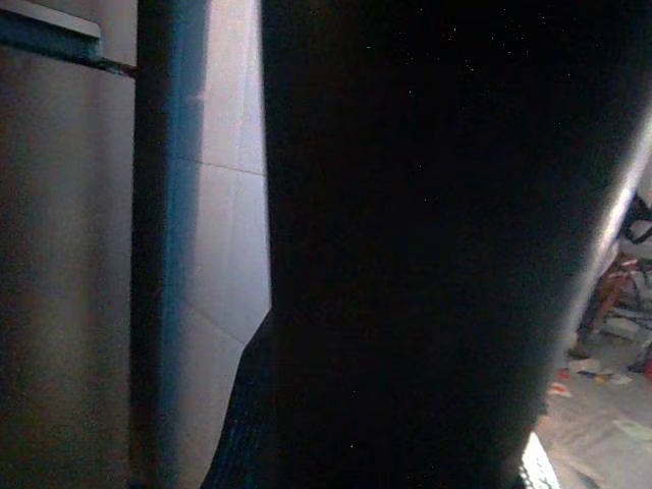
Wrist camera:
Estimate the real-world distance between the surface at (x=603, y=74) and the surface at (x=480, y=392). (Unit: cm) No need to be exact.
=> The distance is about 5cm.
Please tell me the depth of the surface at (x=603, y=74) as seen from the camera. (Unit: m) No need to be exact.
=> The surface at (x=603, y=74) sits about 0.05m away.
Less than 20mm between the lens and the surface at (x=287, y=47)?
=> no
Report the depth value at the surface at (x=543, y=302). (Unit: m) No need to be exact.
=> 0.06m.
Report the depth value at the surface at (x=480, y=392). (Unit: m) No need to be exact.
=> I'd estimate 0.06m.
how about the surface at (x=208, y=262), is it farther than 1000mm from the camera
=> no
